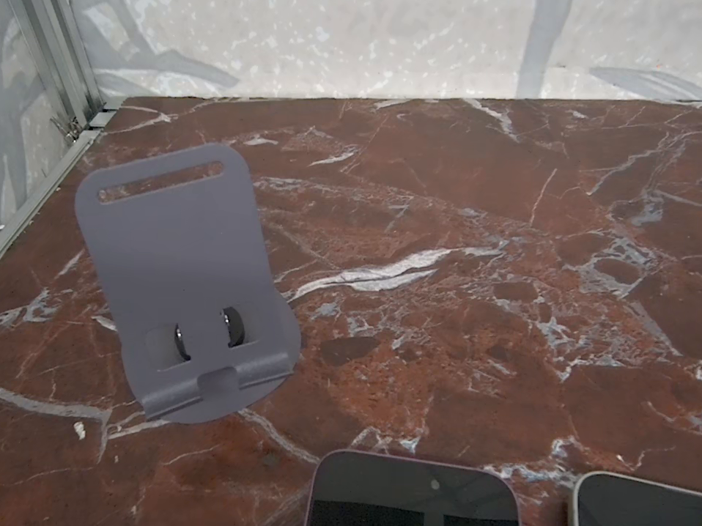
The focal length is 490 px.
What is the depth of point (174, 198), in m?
0.164
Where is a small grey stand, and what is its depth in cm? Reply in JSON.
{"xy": [203, 318], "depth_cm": 18.4}
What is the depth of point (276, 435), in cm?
20.4
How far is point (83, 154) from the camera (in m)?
0.363
